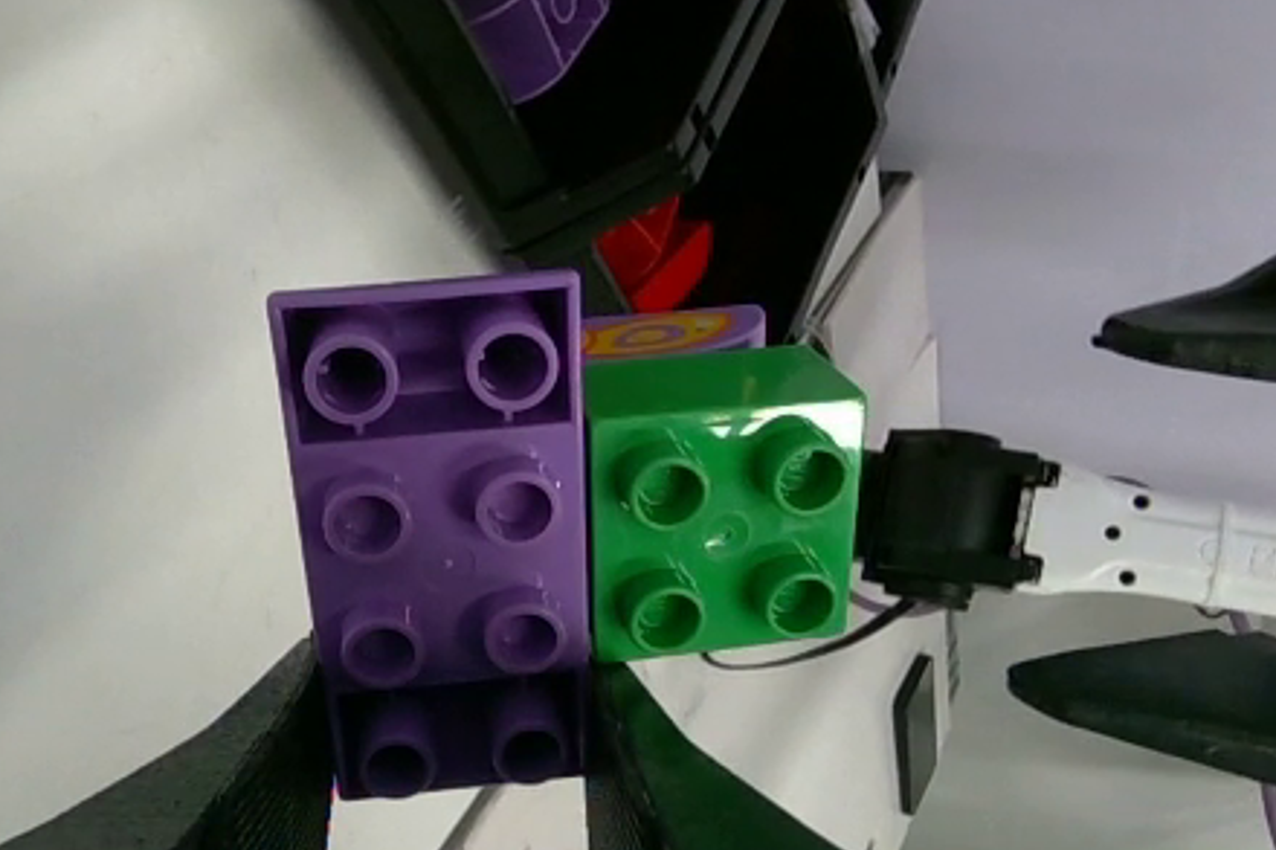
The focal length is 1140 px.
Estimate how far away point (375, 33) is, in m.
0.316
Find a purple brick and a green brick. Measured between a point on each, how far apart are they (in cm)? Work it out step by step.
Purple brick: at (430, 393), depth ≈ 12.0 cm
Green brick: at (726, 456), depth ≈ 12.3 cm
Gap in the image plane ≈ 3.2 cm
Depth gap = 12.3 − 12.0 = 0.3 cm
Total distance = √(gap in the image plane² + depth gap²) = √(3.2² + 0.3²) = 3.2 cm
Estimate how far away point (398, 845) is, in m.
0.429
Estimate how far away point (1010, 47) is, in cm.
68.6
